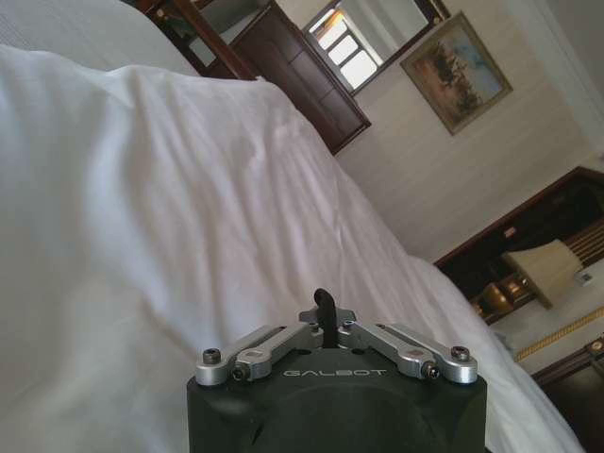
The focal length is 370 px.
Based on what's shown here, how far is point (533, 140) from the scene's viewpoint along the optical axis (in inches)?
131.37

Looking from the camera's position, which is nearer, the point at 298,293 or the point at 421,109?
the point at 298,293

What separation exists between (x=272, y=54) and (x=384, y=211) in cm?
175.7

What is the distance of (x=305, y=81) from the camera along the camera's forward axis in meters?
2.847

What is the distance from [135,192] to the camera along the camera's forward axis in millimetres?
256

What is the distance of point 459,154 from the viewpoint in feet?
11.209

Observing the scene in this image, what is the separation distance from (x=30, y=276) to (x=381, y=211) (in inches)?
141.52

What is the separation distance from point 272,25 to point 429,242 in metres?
2.425

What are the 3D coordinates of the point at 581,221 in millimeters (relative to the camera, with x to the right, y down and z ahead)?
(2398, -86, 3174)

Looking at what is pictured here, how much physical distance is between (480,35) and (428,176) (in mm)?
1236

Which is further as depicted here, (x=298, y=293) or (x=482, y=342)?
(x=482, y=342)

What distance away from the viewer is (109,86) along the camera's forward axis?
0.325 meters

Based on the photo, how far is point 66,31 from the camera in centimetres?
72.4

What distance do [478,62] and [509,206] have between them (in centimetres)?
135.5

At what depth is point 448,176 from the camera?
3.493 m

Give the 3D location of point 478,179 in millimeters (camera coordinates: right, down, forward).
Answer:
(1643, -485, 3485)

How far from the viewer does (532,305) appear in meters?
2.550

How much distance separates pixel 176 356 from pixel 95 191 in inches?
4.43

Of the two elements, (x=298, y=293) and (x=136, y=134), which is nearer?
(x=136, y=134)

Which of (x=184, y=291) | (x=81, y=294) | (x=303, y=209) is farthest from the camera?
(x=303, y=209)

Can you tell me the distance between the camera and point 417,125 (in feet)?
10.981

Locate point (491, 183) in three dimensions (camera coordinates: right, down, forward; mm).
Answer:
(1772, -451, 3492)

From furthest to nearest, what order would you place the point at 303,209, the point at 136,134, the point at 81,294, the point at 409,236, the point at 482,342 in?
the point at 409,236 > the point at 482,342 > the point at 303,209 > the point at 136,134 > the point at 81,294
